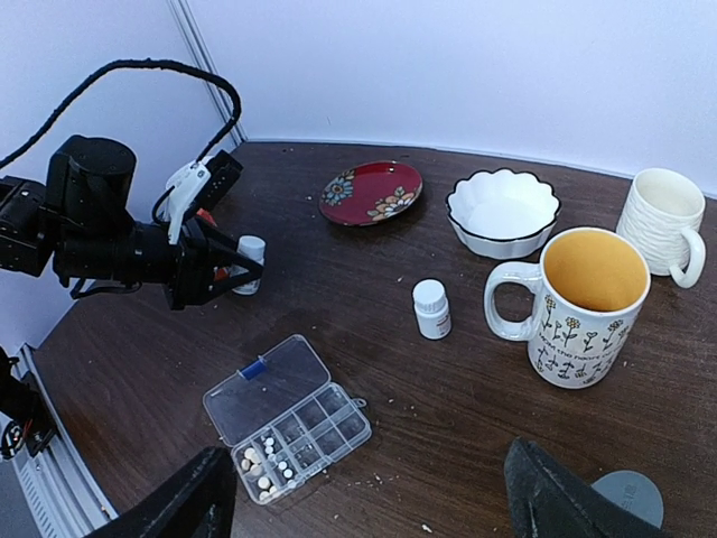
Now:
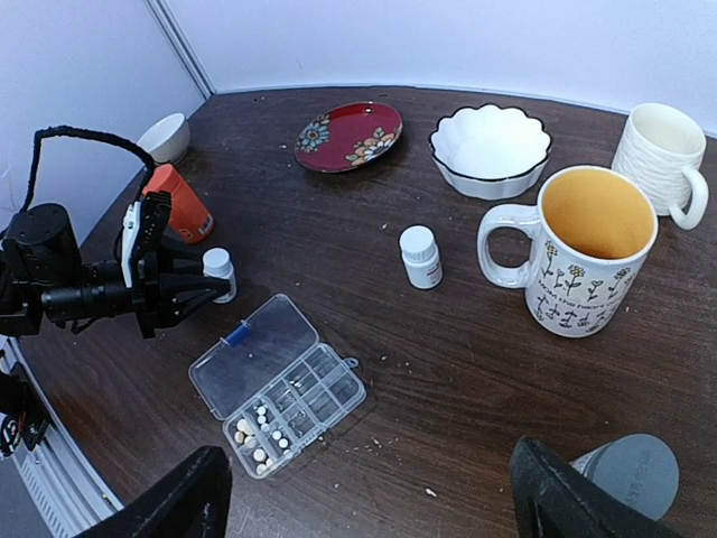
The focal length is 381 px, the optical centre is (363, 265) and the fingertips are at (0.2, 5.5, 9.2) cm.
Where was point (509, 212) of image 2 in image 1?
[514, 268]
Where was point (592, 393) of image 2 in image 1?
[587, 442]
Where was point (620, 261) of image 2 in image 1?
[612, 314]
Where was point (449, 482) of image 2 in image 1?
[445, 519]
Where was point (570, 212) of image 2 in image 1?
[569, 269]
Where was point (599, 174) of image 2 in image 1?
[599, 234]
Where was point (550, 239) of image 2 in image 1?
[549, 293]
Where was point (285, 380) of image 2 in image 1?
[295, 414]
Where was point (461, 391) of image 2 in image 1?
[461, 435]
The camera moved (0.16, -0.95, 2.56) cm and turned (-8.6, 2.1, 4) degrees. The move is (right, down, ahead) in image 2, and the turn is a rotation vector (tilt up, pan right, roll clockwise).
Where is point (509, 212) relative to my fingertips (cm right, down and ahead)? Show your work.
Match in image 1: (514, 268)
Lens distortion: small
With the camera's turn undone = (514, 268) rotated by (8.6, -2.1, -4) degrees = (498, 201)
Shift in x = 498 - 509 = -11 px
Pixels from centre = 498 - 363 = 135 px
Depth = (focal length * move right - pixels from centre * move ahead) / shift = (381 * 0.16 - 135 * 2.56) / (-11) = (60.96 - 345.6) / (-11) = -284.64 / (-11) = 25.9 cm
Right of the camera ~ 10.5 cm
Down from the camera ~ -3.9 cm
From the fingertips = (right, down, depth) - fingertips = (10.5, -3.9, 25.9) - (0.2, 5.5, 9.2) = (10.3, -9.4, 16.7) cm
Between the fingers? no
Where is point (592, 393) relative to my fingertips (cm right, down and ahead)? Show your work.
Match in image 1: (587, 442)
Lens distortion: too large to triangulate
Estimated depth ~ 25.9 cm
Right of the camera ~ 18.6 cm
Down from the camera ~ 10.4 cm
From the fingertips = (right, down, depth) - fingertips = (18.6, 10.4, 25.9) - (0.2, 5.5, 9.2) = (18.4, 4.9, 16.7) cm
Between the fingers? no
